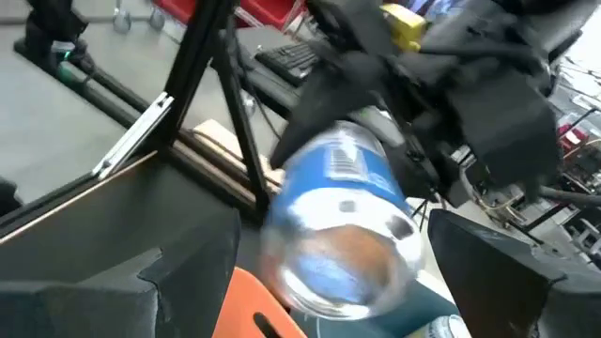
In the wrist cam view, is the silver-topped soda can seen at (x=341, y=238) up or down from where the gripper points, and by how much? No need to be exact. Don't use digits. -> down: three millimetres
